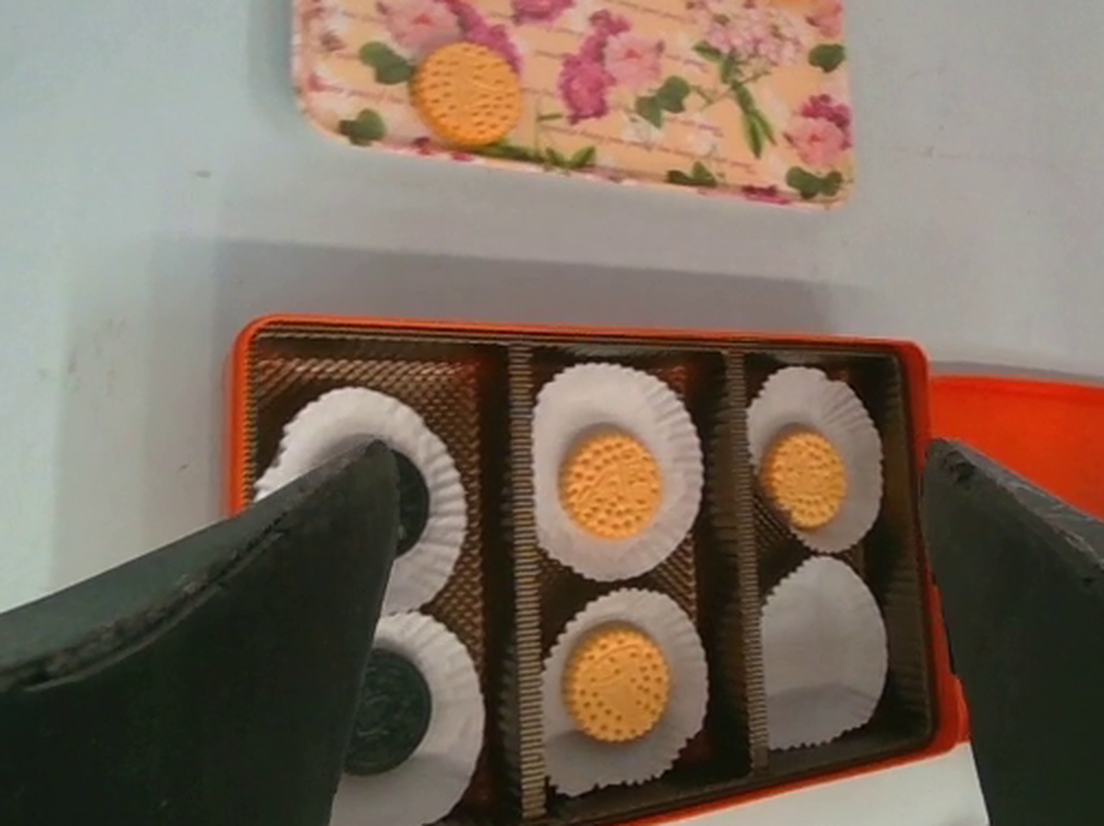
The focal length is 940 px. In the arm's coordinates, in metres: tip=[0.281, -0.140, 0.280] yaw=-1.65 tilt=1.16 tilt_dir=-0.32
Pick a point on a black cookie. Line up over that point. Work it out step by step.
Black cookie: pixel (394, 691)
Spot straight below the gripper: (344, 520)
Error right in the image ~ 0.020 m
Error up in the image ~ -0.067 m
Image right, in the arm's axes = (cos(yaw), sin(yaw)) = (cos(-1.65), sin(-1.65)) = (-0.079, -0.997)
Image up, in the arm's axes = (-sin(yaw), cos(yaw)) = (0.997, -0.079)
Move = error right * image right + error up * image up = 0.020 * (-0.079, -0.997) + (-0.067) * (0.997, -0.079) = (-0.068, -0.015) m
Target = tip + move = (0.281, -0.140) + (-0.068, -0.015) = (0.213, -0.155) m
Distance to move = sqrt((-0.068)**2 + (-0.015)**2) = 0.070 m
Lined up to begin with (within 0.02 m)? 0.070 >= 0.02, so no
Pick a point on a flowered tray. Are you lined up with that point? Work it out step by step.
Flowered tray: pixel (685, 75)
Spot straight below the gripper: (344, 520)
Error right in the image ~ 0.158 m
Error up in the image ~ 0.233 m
Image right, in the arm's axes = (cos(yaw), sin(yaw)) = (cos(-1.65), sin(-1.65)) = (-0.079, -0.997)
Image up, in the arm's axes = (-sin(yaw), cos(yaw)) = (0.997, -0.079)
Move = error right * image right + error up * image up = 0.158 * (-0.079, -0.997) + 0.233 * (0.997, -0.079) = (0.220, -0.176) m
Target = tip + move = (0.281, -0.140) + (0.220, -0.176) = (0.501, -0.316) m
Distance to move = sqrt(0.220**2 + (-0.176)**2) = 0.282 m
Lined up (within 0.02 m)? 0.282 >= 0.02, so no
